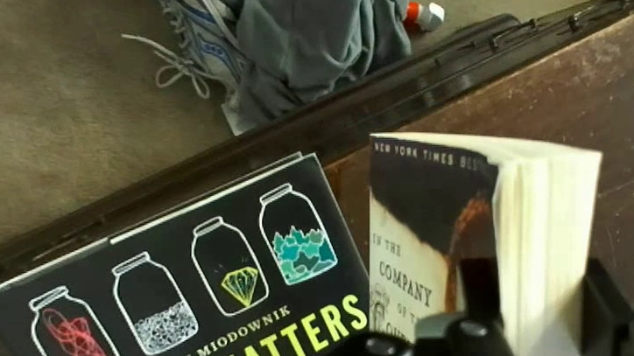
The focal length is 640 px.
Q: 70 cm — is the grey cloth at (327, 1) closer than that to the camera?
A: no
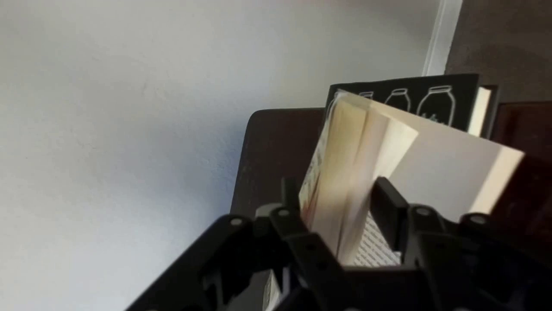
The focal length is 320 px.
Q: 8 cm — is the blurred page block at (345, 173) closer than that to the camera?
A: no
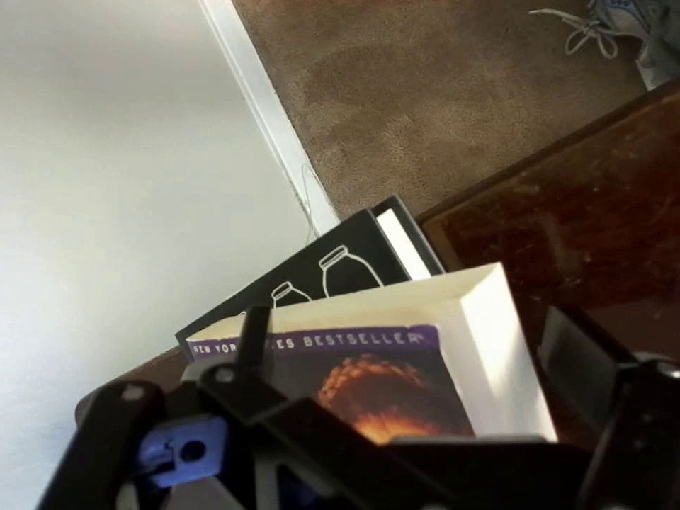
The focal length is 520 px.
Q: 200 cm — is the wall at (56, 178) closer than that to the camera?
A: yes
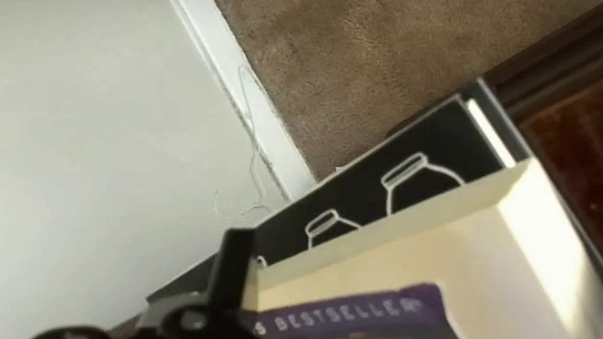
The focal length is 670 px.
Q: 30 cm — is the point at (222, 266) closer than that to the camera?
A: yes
